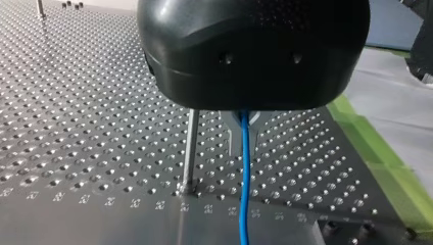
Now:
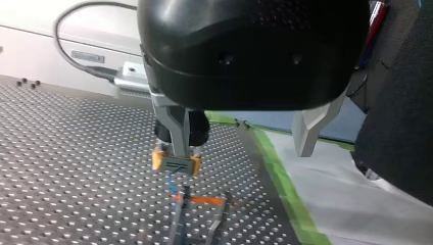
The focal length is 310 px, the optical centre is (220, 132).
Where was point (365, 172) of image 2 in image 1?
[421, 78]
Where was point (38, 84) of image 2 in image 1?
[81, 5]
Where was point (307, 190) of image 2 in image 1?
[351, 86]
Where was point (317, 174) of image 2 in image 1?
[364, 75]
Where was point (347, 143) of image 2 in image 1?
[404, 52]
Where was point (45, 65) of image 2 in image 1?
out of view
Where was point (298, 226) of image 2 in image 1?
[337, 111]
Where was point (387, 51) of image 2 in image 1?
out of view
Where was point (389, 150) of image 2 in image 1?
out of view
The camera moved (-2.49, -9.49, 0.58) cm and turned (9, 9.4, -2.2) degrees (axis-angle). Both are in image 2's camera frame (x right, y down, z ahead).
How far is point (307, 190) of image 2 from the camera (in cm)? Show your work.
In image 1: (351, 86)
Lens distortion: small
Without the rotation = (351, 86) rotated by (-9, -9.4, 2.2) degrees = (294, 140)
Shift in y = 140 - 190 = -50 px
Pixels from centre = 140 - 132 = 8 px
Depth = (focal length · move down - pixels from centre · move ahead) / shift = (310 · (-9.49) - 8 · 0.58) / (-50) = (-2941.9 - 4.64) / (-50) = -2946.54 / (-50) = 58.9 cm
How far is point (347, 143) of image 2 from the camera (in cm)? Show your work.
In image 1: (404, 52)
Lens distortion: small
Without the rotation = (404, 52) rotated by (-9, -9.4, 2.2) degrees = (339, 112)
Shift in y = 112 - 143 = -31 px
Pixels from centre = 112 - 132 = -20 px
Depth = (focal length · move down - pixels from centre · move ahead) / shift = (310 · (-9.49) - (-20) · 0.58) / (-31) = (-2941.9 - (-11.6)) / (-31) = -2930.3 / (-31) = 94.5 cm
